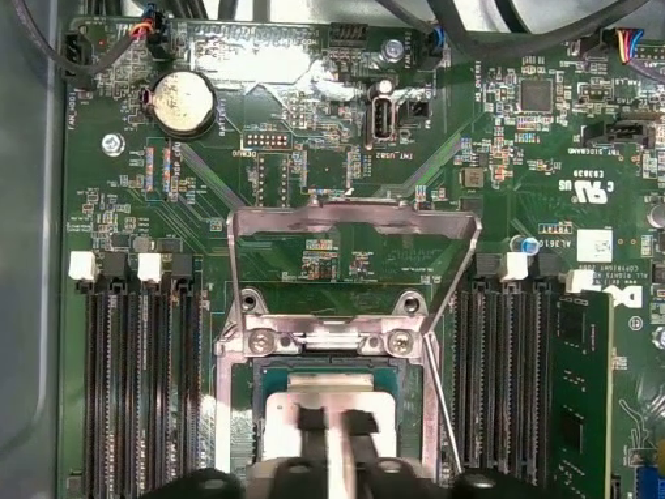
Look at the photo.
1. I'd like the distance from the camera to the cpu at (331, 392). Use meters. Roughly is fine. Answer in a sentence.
The range from the camera to the cpu at (331, 392) is 0.17 m.
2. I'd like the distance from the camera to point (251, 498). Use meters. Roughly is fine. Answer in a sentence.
The photo places point (251, 498) at a depth of 0.09 m.
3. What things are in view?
Motherboard, processor, socket frame, memory slots, coin battery, cables, gripper
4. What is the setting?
It is the inside of a metal computer case with a green circuit board.
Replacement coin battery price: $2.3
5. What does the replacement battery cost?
The replacement battery costs $2.3.
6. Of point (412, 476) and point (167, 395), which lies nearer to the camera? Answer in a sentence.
Of point (412, 476) and point (167, 395), the one in front from the camera's view is point (412, 476).
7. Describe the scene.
A green motherboard is seen from above, with a processor in an open socket and its metal frame raised. Long black memory slots stand on both sides, and a round silver battery is at the upper left. Dark gripper fingers reach in from the bottom, over the processor.
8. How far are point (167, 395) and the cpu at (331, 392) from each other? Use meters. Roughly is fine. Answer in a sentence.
The vector from point (167, 395) to the cpu at (331, 392) has a length of 0.05 m.
